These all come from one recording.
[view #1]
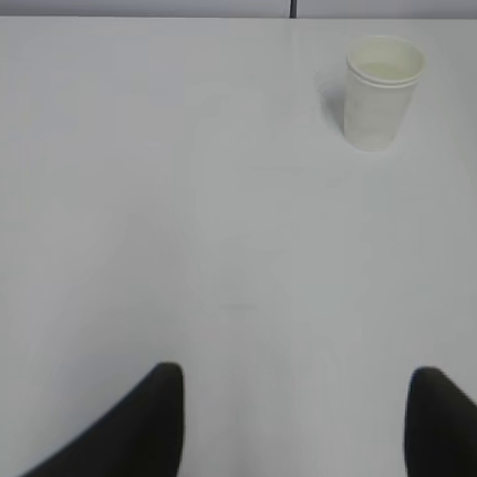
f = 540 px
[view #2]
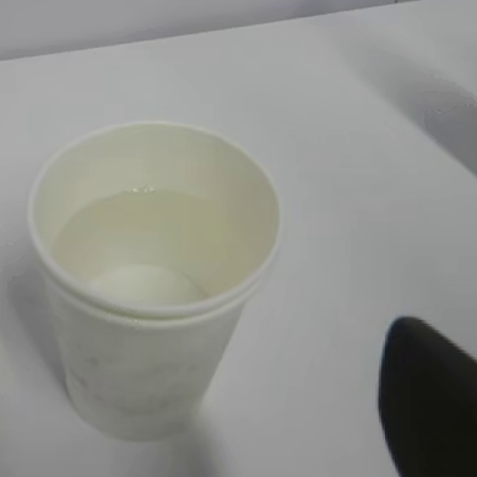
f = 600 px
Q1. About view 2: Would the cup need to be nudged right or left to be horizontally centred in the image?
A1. right

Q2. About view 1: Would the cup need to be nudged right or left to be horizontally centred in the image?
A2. left

